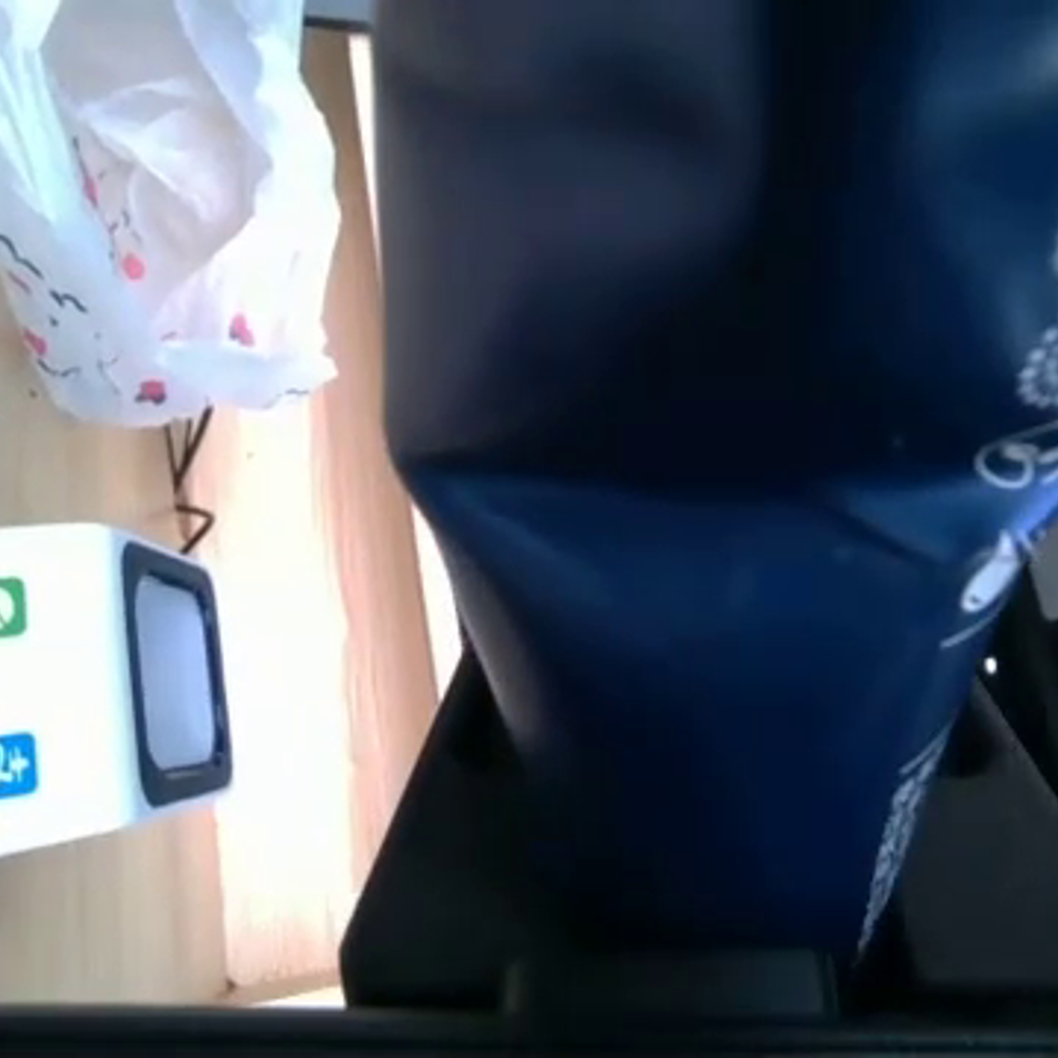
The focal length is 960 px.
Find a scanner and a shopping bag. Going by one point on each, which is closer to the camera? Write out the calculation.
Scanner: at (69, 692), depth ≈ 28.2 cm
Shopping bag: at (139, 192), depth ≈ 54.7 cm
Compare the depths: 28.2 < 54.7
Closer to the camera: scanner
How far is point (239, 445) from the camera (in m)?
0.68
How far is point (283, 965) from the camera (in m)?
0.56
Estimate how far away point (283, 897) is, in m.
0.58
